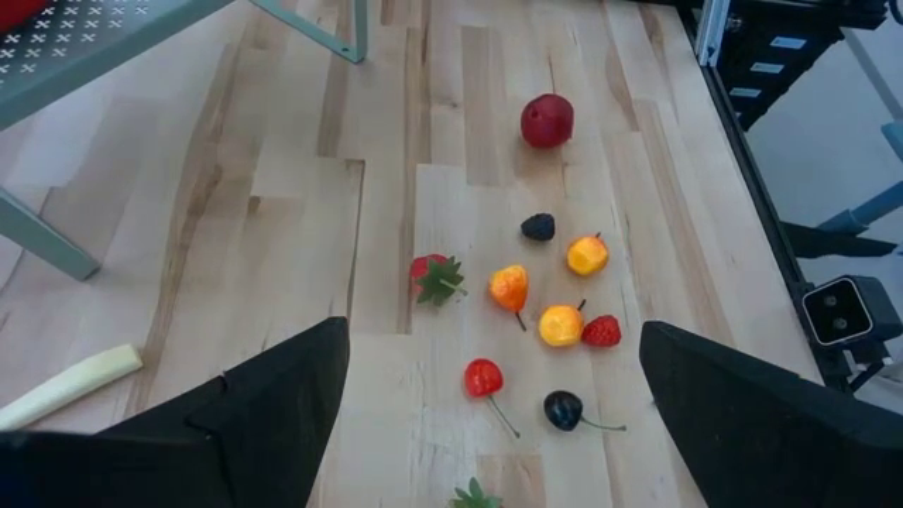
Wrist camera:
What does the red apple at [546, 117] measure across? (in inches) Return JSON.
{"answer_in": 1.8}
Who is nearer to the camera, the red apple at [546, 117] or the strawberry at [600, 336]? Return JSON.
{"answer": "strawberry"}
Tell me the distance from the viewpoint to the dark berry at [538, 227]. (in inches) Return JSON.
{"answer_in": 14.3}
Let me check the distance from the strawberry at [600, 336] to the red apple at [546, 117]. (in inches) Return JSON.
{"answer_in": 7.4}
